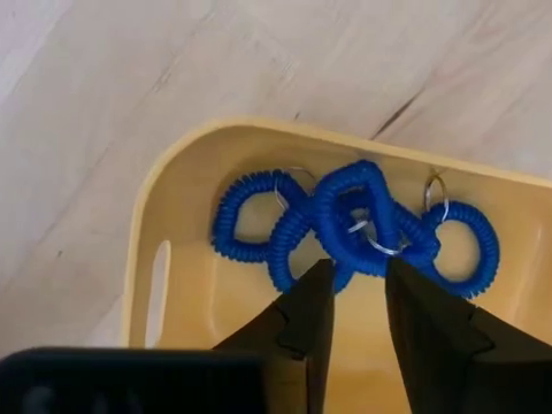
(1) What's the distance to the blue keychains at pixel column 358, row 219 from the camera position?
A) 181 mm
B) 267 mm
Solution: A
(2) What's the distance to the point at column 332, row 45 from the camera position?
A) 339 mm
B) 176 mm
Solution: B
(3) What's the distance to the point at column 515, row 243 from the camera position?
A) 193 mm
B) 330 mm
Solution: A
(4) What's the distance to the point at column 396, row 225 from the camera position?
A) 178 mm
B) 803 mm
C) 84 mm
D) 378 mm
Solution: A
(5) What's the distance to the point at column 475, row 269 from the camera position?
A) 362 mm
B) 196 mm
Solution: B
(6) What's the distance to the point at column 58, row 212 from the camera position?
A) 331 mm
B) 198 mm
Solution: B
